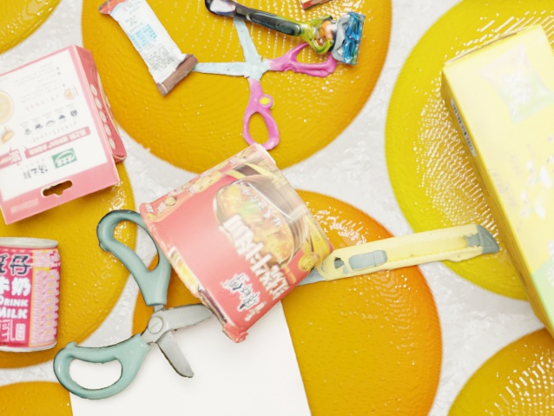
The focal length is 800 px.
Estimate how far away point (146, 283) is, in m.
0.682
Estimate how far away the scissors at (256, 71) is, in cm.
68.4
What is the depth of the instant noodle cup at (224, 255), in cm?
64.1
